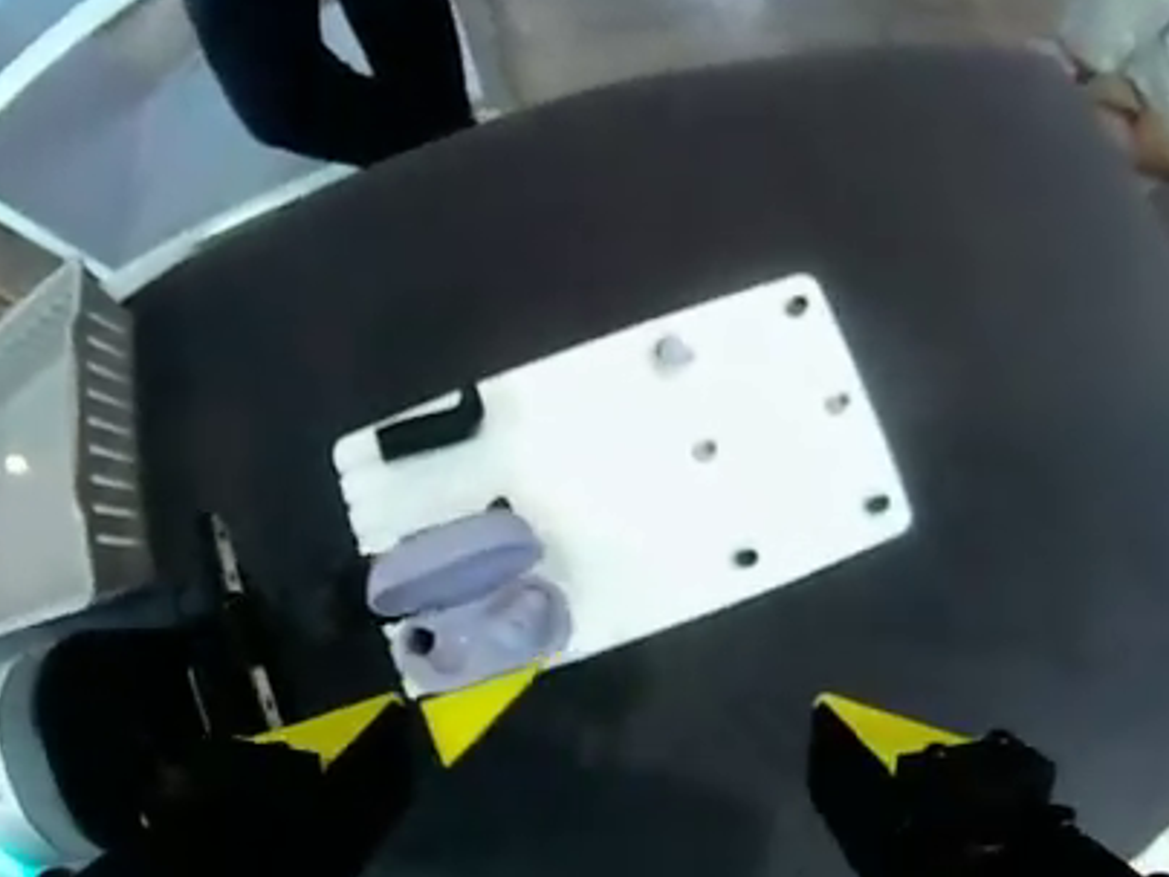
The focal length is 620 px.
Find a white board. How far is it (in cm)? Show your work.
Location: (693, 484)
Edges: (572, 352), (671, 627)
Apparent span = √((671 - 572)² + (627 - 352)²) = 292 px
Physical span ≈ 15.7 cm
Depth = focal length · physical span / apparent span = 620 · 15.7 / 292 = 33.3 cm
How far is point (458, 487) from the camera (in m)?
0.322
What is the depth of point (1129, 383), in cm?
32.6
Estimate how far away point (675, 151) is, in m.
0.350
